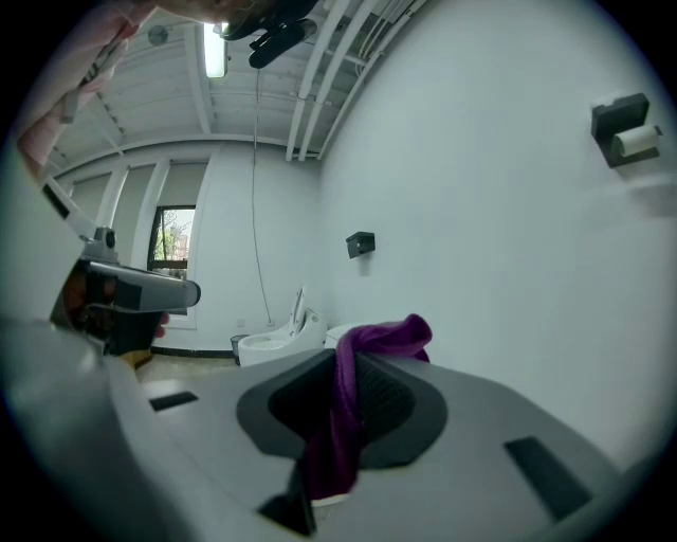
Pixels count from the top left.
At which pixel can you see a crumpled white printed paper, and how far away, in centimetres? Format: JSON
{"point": null, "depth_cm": null}
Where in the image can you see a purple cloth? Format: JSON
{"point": [347, 368]}
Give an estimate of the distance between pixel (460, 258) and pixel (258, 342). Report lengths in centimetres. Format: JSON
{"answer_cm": 141.1}
